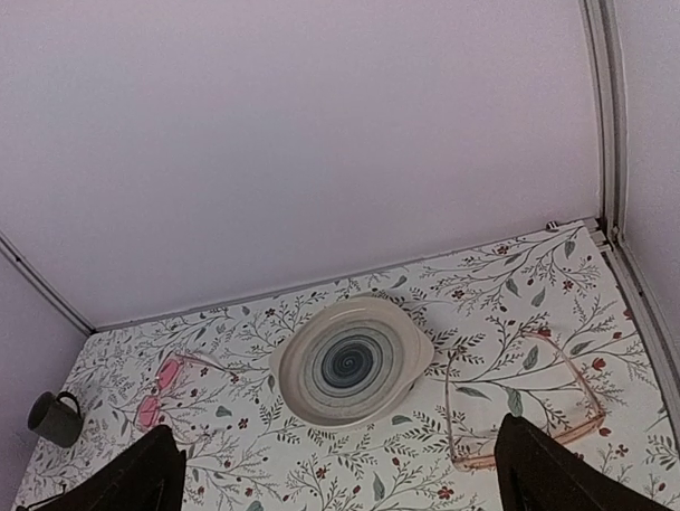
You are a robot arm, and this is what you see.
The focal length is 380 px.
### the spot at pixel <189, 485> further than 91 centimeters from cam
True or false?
False

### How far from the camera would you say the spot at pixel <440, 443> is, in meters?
The depth is 0.345 meters.

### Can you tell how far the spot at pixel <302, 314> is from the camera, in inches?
That's 22.5 inches.

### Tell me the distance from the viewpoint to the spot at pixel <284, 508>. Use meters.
0.354 meters, roughly.

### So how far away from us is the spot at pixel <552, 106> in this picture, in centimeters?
Maybe 37.9 centimeters.

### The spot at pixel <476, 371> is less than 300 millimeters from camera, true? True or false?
False

